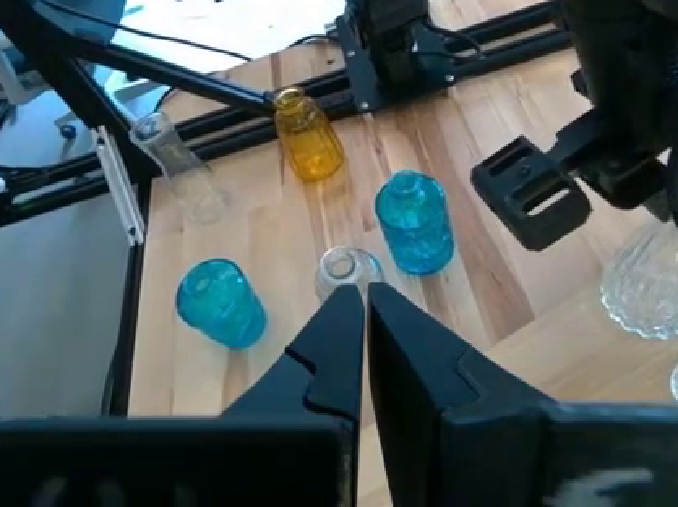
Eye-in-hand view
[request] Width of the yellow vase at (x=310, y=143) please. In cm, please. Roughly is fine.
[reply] 6 centimeters
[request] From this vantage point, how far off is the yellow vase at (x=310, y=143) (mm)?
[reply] 592 millimeters
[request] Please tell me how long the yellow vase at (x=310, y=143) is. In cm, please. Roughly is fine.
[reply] 11 centimeters
